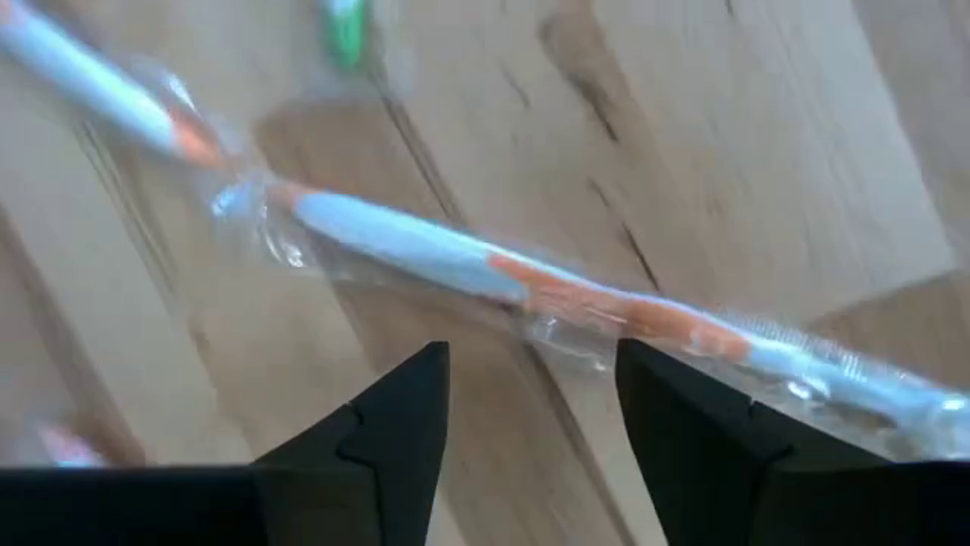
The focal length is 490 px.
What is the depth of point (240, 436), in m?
0.144
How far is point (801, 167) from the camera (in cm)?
10.3
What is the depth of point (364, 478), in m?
0.055
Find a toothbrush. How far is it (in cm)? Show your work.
Position in the image: (38, 43)
Edges: (92, 108), (119, 69)
Apparent size = sqrt((119 - 92)^2 + (108 - 69)^2) = 47 px
True size: about 1.3 cm
Distance = focal length * true size / apparent size = 490 * 1.3 / 47 = 13.6 cm
